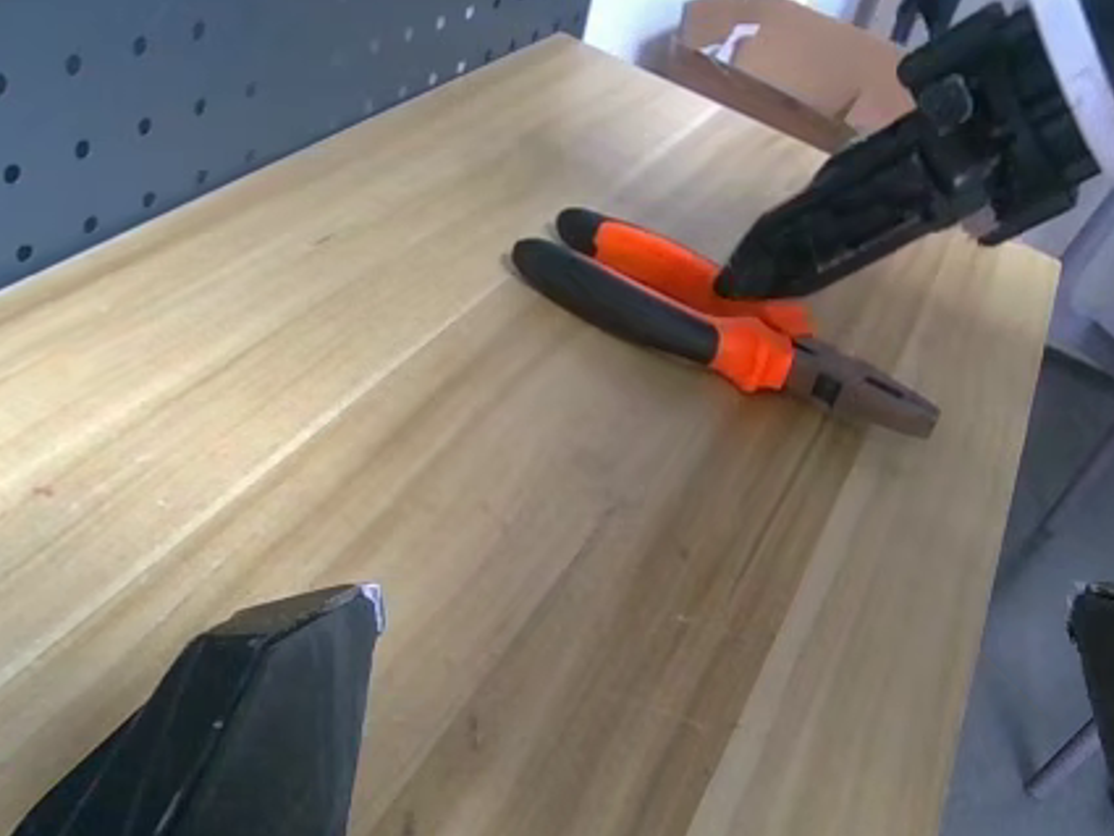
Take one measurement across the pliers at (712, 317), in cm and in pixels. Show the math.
Physical span ≈ 15.2 cm
Opposite edges: (530, 238), (936, 415)
Span in pixels = sqrt((936 - 530)^2 + (415 - 238)^2) = 443 px
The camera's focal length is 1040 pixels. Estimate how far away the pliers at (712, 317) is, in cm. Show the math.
Distance from the camera = focal length * physical span / span in pixels = 1040 * 15.2 / 443 = 35.7 cm
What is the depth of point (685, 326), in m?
0.346
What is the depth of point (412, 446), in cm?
28.9
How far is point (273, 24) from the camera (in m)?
0.343
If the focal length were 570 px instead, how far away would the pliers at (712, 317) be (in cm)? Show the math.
Distance from the camera = focal length * physical span / span in pixels = 570 * 15.2 / 443 = 19.6 cm
